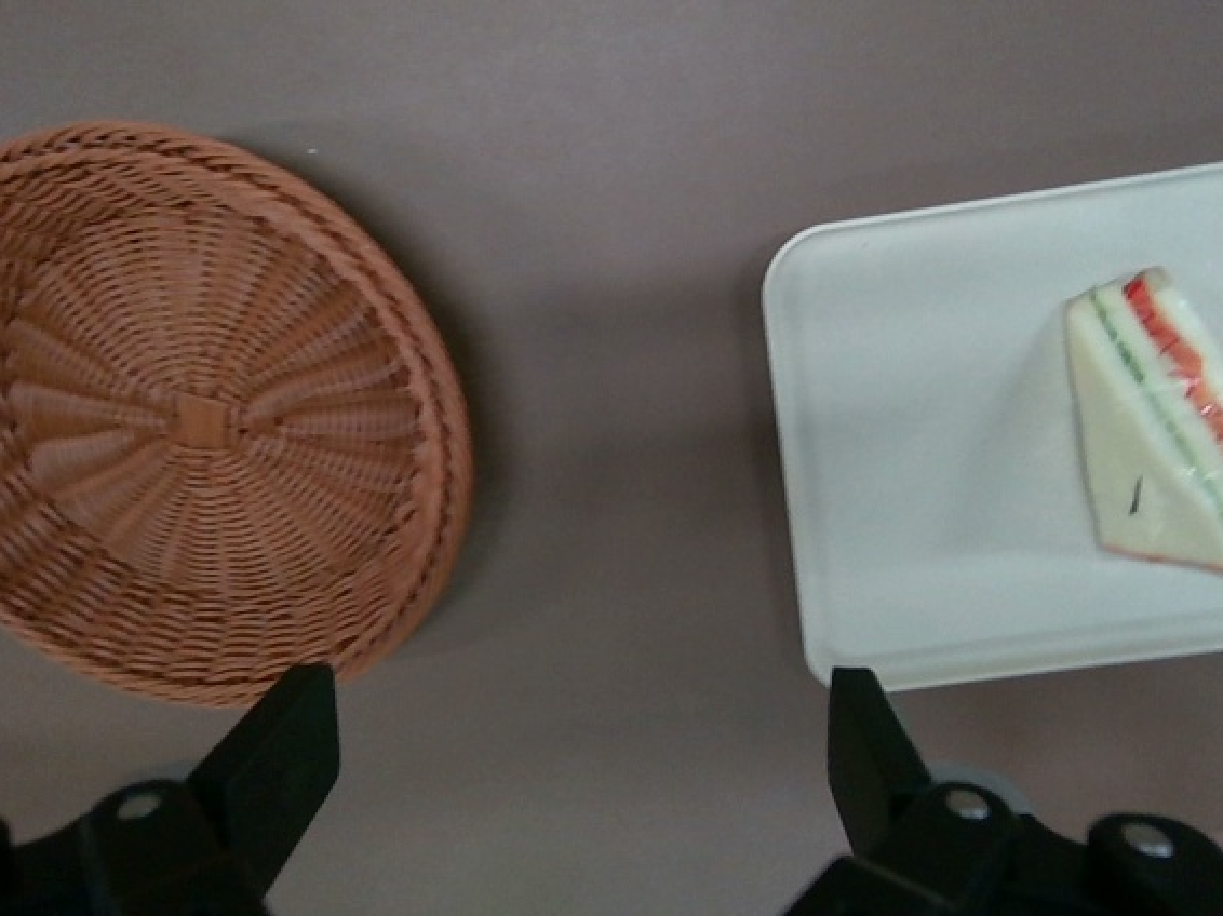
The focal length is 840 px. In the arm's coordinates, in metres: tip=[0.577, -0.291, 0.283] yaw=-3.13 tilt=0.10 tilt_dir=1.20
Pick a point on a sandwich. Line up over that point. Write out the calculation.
Sandwich: pixel (1185, 426)
Spot straight below the gripper: (646, 368)
Error right in the image ≈ 0.240 m
Error up in the image ≈ -0.012 m
Image right, in the arm's axes = (cos(yaw), sin(yaw)) = (cos(-3.13), sin(-3.13)) = (-1.000, -0.012)
Image up, in the arm's axes = (-sin(yaw), cos(yaw)) = (0.012, -1.000)
Move = error right * image right + error up * image up = 0.240 * (-1.000, -0.012) + (-0.012) * (0.012, -1.000) = (-0.240, 0.009) m
Target = tip + move = (0.577, -0.291) + (-0.240, 0.009) = (0.337, -0.282) m
Distance to move = sqrt((-0.240)^2 + 0.009^2) = 0.240 m
Lined up before the move (within 0.02 m)? 0.240 >= 0.02, so no
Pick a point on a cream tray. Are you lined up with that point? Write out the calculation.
Cream tray: pixel (906, 422)
Spot straight below the gripper: (646, 368)
Error right in the image ≈ 0.136 m
Error up in the image ≈ -0.029 m
Image right, in the arm's axes = (cos(yaw), sin(yaw)) = (cos(-3.13), sin(-3.13)) = (-1.000, -0.012)
Image up, in the arm's axes = (-sin(yaw), cos(yaw)) = (0.012, -1.000)
Move = error right * image right + error up * image up = 0.136 * (-1.000, -0.012) + (-0.029) * (0.012, -1.000) = (-0.136, 0.027) m
Target = tip + move = (0.577, -0.291) + (-0.136, 0.027) = (0.441, -0.264) m
Distance to move = sqrt((-0.136)^2 + 0.027^2) = 0.139 m
Lined up (within 0.02 m)? 0.139 >= 0.02, so no
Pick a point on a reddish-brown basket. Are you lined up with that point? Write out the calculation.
Reddish-brown basket: pixel (195, 409)
Spot straight below the gripper: (646, 368)
Error right in the image ≈ -0.235 m
Error up in the image ≈ -0.018 m
Image right, in the arm's axes = (cos(yaw), sin(yaw)) = (cos(-3.13), sin(-3.13)) = (-1.000, -0.012)
Image up, in the arm's axes = (-sin(yaw), cos(yaw)) = (0.012, -1.000)
Move = error right * image right + error up * image up = -0.235 * (-1.000, -0.012) + (-0.018) * (0.012, -1.000) = (0.235, 0.021) m
Target = tip + move = (0.577, -0.291) + (0.235, 0.021) = (0.812, -0.270) m
Distance to move = sqrt(0.235^2 + 0.021^2) = 0.236 m
Lined up (within 0.02 m)? 0.236 >= 0.02, so no
